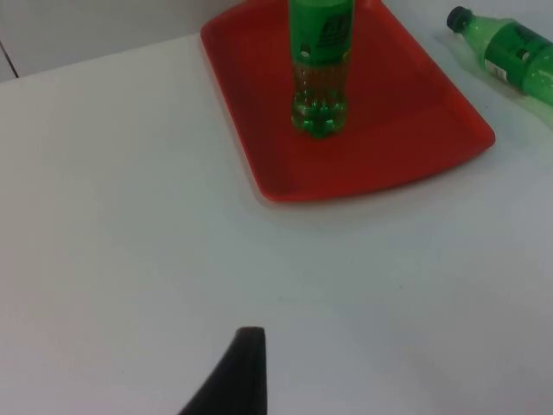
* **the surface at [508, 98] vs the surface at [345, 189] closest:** The surface at [345, 189].
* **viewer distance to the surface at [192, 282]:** 18.8 inches.
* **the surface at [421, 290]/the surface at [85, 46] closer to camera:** The surface at [421, 290].
